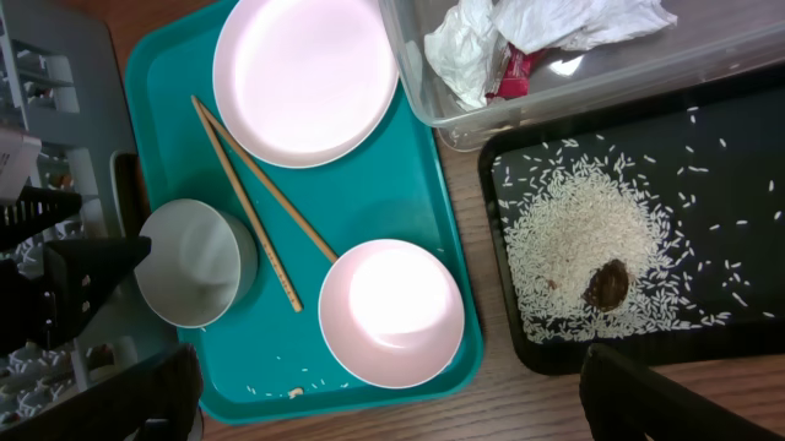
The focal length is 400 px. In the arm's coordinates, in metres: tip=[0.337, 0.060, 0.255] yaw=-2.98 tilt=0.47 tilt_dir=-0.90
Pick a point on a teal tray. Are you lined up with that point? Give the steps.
Teal tray: at (374, 196)
Where the gripper would land: (459, 253)
Gap right in the image ≈ -0.077 m
Gap up in the image ≈ 0.048 m
Image right, in the arm's axes = (cos(yaw), sin(yaw)) = (cos(-2.98), sin(-2.98)) = (-0.987, -0.161)
Image up, in the arm's axes = (-sin(yaw), cos(yaw)) = (0.161, -0.987)
Move = gap right × image right + gap up × image up = -0.077 × (-0.987, -0.161) + 0.048 × (0.161, -0.987) = (0.084, -0.035) m
Target = tip + move = (0.337, 0.060) + (0.084, -0.035) = (0.421, 0.025) m
Distance to move = √(0.084² + (-0.035)²) = 0.091 m
Lined up (within 0.02 m)? 0.091 ≥ 0.02, so no
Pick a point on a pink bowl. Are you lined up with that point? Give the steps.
Pink bowl: at (390, 304)
Where the gripper would land: (459, 253)
Gap right in the image ≈ -0.059 m
Gap up in the image ≈ -0.047 m
Image right, in the arm's axes = (cos(yaw), sin(yaw)) = (cos(-2.98), sin(-2.98)) = (-0.987, -0.161)
Image up, in the arm's axes = (-sin(yaw), cos(yaw)) = (0.161, -0.987)
Move = gap right × image right + gap up × image up = -0.059 × (-0.987, -0.161) + (-0.047) × (0.161, -0.987) = (0.051, 0.056) m
Target = tip + move = (0.337, 0.060) + (0.051, 0.056) = (0.388, 0.116) m
Distance to move = √(0.051² + 0.056²) = 0.076 m
Lined up (within 0.02 m)? 0.076 ≥ 0.02, so no
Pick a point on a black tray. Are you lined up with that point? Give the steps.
Black tray: at (647, 126)
Where the gripper would land: (459, 253)
Gap right in the image ≈ 0.141 m
Gap up in the image ≈ 0.103 m
Image right, in the arm's axes = (cos(yaw), sin(yaw)) = (cos(-2.98), sin(-2.98)) = (-0.987, -0.161)
Image up, in the arm's axes = (-sin(yaw), cos(yaw)) = (0.161, -0.987)
Move = gap right × image right + gap up × image up = 0.141 × (-0.987, -0.161) + 0.103 × (0.161, -0.987) = (-0.123, -0.124) m
Target = tip + move = (0.337, 0.060) + (-0.123, -0.124) = (0.214, -0.064) m
Distance to move = √((-0.123)² + (-0.124)²) = 0.175 m
Lined up (within 0.02 m)? 0.175 ≥ 0.02, so no
